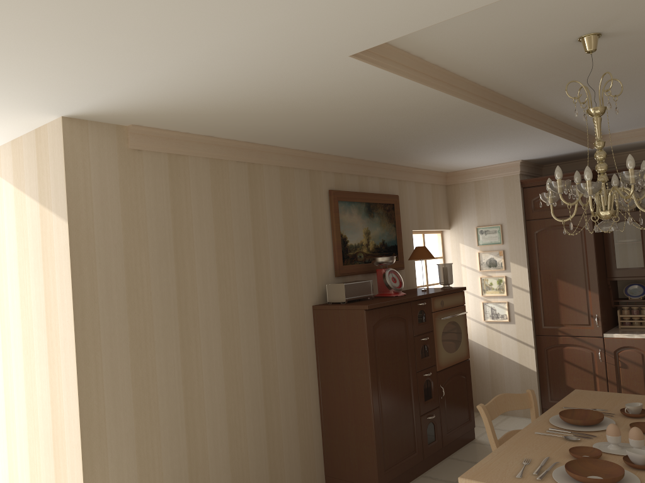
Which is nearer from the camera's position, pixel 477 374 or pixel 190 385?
pixel 190 385

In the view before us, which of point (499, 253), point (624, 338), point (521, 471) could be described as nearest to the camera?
point (521, 471)

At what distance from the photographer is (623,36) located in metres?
2.57

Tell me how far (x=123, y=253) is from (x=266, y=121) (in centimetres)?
108

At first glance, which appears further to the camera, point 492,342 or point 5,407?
point 492,342

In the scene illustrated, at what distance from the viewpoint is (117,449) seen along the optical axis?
2900mm

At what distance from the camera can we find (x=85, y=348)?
9.23ft

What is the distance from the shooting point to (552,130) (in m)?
4.18

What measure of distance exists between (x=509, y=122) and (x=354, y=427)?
234 centimetres

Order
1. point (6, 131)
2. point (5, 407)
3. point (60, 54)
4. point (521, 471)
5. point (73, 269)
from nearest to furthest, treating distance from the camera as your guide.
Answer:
point (60, 54) → point (521, 471) → point (73, 269) → point (6, 131) → point (5, 407)

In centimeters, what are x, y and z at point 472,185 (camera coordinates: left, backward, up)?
(-154, -573, 57)

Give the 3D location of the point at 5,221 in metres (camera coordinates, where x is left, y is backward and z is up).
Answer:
(1.87, -3.30, 0.12)

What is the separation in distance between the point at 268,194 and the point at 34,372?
179 centimetres

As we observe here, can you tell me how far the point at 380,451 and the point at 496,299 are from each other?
7.81 ft

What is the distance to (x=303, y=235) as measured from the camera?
4.13 m

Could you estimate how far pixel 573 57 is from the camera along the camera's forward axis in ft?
9.21

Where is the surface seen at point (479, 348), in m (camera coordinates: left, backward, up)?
(-1.61, -5.72, -1.09)

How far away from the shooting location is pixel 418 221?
5.42 m

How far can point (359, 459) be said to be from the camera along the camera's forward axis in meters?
3.89

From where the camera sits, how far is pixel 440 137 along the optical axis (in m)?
4.03

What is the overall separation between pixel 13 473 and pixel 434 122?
3328 mm

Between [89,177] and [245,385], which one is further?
[245,385]

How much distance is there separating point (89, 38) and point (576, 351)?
4.83m
